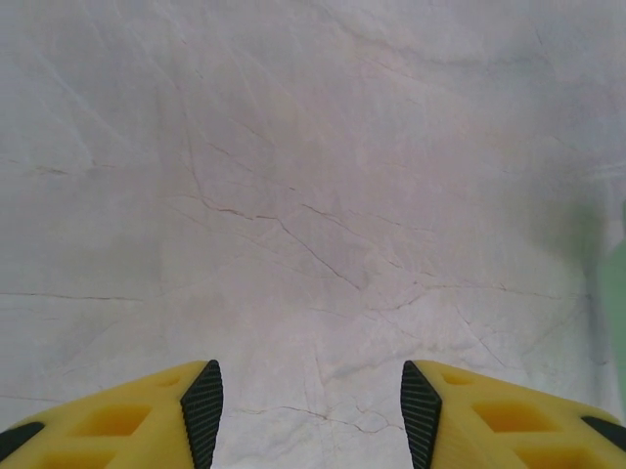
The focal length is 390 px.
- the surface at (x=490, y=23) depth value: 0.27 meters
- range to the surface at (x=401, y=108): 0.23 meters
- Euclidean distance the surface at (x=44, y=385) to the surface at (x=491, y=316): 0.24 meters
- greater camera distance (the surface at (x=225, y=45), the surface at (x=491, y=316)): the surface at (x=491, y=316)
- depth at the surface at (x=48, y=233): 0.15 meters
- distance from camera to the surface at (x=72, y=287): 0.15 meters
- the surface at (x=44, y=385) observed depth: 0.14 meters
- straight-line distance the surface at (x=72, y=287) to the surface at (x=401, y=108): 0.19 meters
